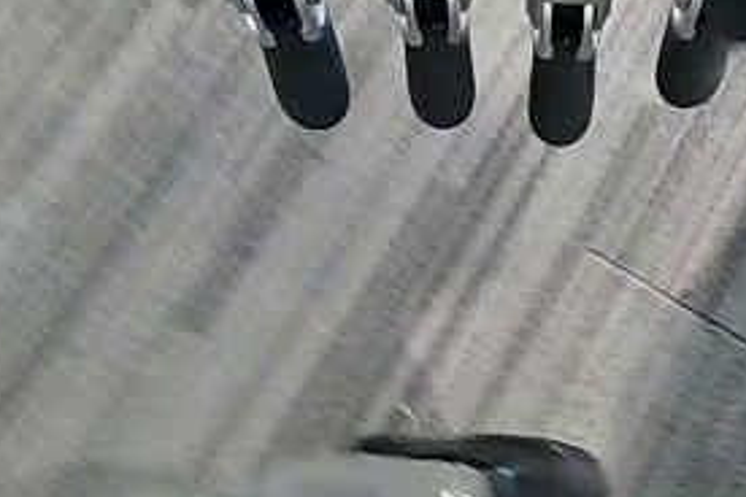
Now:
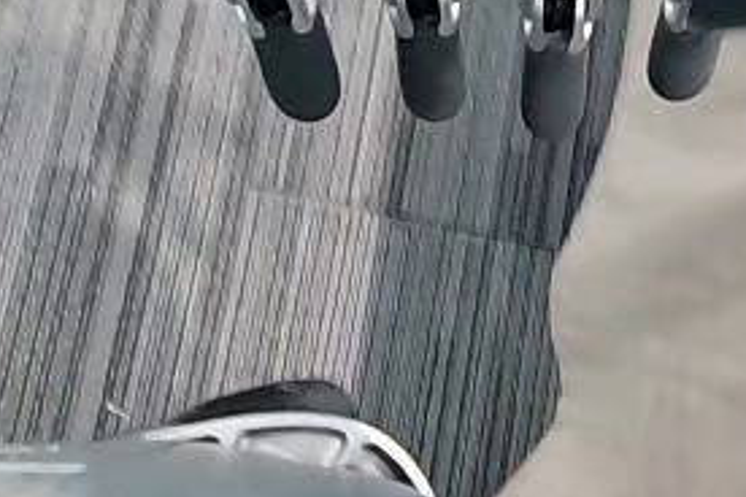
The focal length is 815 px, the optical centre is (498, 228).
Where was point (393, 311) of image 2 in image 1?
[676, 411]
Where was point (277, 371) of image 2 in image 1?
[553, 429]
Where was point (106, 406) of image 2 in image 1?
[402, 407]
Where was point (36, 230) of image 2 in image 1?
[402, 231]
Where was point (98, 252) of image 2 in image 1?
[445, 266]
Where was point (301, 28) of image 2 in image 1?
on the gripper
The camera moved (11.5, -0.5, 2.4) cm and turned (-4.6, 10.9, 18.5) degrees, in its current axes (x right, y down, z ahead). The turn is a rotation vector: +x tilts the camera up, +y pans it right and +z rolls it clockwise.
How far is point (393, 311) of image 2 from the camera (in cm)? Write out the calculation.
Same point in image 1: (676, 411)
Lens distortion: small
Without the rotation = (676, 411) rotated by (4.6, -10.9, -18.5) degrees = (556, 301)
Shift in x = 556 - 393 = 163 px
Pixels from centre = 556 - 498 = 58 px
Depth = (focal length * move right - pixels from centre * move ahead) / shift = (815 * 11.5 - 58 * 2.4) / 163 = (9372.5 - 139.2) / 163 = 9233.3 / 163 = 56.6 cm
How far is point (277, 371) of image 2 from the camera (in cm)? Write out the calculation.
Same point in image 1: (553, 429)
Lens distortion: small
Without the rotation = (553, 429) rotated by (4.6, -10.9, -18.5) degrees = (450, 359)
Shift in x = 450 - 277 = 173 px
Pixels from centre = 450 - 498 = -48 px
Depth = (focal length * move right - pixels from centre * move ahead) / shift = (815 * 11.5 - (-48) * 2.4) / 173 = (9372.5 - (-115.2)) / 173 = 9487.7 / 173 = 54.8 cm
